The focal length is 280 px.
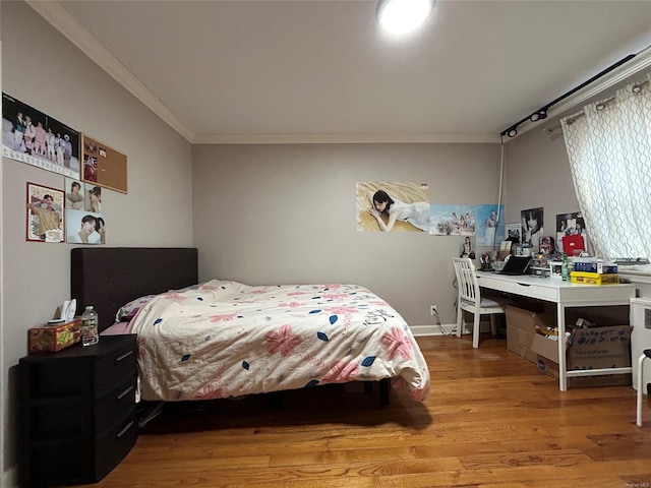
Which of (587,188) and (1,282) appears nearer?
(1,282)

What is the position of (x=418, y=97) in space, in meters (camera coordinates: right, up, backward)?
(0.83, 1.32, -2.52)

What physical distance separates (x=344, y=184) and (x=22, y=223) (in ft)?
8.92

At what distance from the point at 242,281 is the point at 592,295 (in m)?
3.23

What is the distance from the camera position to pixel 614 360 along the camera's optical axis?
6.89ft

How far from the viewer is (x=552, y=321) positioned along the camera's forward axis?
101 inches

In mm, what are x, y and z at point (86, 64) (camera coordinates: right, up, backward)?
(-1516, 1141, -1793)

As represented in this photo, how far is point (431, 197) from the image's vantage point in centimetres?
344

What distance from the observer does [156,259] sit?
7.79 feet

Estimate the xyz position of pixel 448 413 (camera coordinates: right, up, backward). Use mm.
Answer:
(789, -1090, -1814)

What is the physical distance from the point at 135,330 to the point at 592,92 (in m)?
3.92

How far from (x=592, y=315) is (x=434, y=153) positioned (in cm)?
223

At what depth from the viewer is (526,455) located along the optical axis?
4.74 feet

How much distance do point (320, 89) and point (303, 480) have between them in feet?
8.62

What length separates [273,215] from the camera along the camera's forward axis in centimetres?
338

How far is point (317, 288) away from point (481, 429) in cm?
177

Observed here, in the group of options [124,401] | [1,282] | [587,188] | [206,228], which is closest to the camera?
[1,282]

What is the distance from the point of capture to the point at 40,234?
1.44m

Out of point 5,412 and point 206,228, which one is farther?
point 206,228

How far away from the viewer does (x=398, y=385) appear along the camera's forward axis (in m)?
1.80

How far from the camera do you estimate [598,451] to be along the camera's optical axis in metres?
1.46

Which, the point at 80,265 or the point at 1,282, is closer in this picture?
the point at 1,282

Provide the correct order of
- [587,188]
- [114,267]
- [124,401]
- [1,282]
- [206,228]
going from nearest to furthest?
1. [1,282]
2. [124,401]
3. [114,267]
4. [587,188]
5. [206,228]
